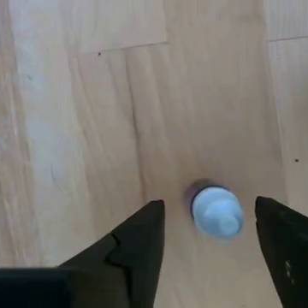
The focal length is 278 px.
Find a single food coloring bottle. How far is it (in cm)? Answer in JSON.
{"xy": [215, 210], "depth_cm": 9.3}
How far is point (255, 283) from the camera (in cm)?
13.6
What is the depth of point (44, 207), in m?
0.13
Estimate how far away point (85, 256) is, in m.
0.06
